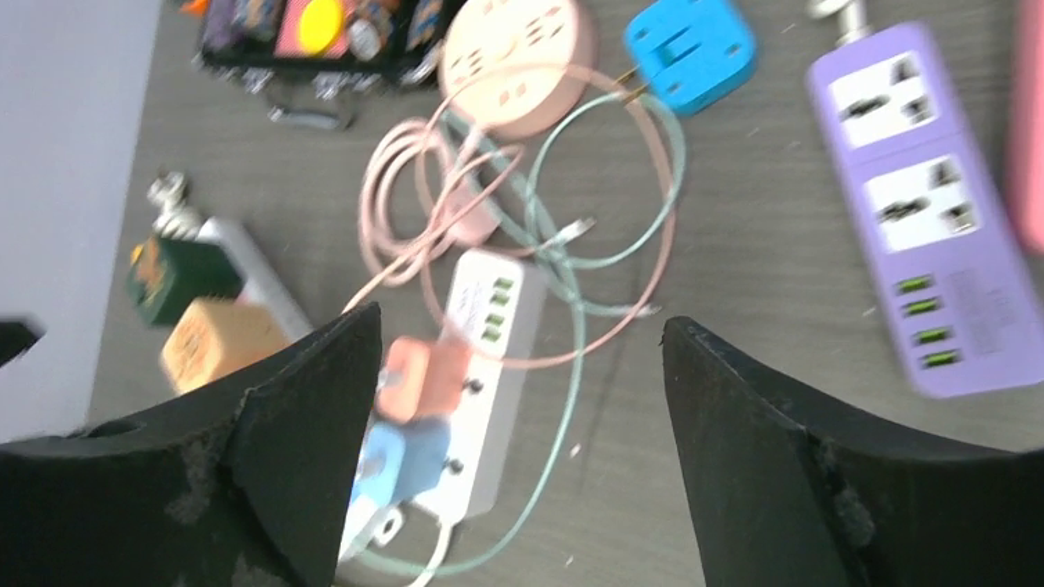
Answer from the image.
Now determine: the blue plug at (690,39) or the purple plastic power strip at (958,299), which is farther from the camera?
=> The blue plug.
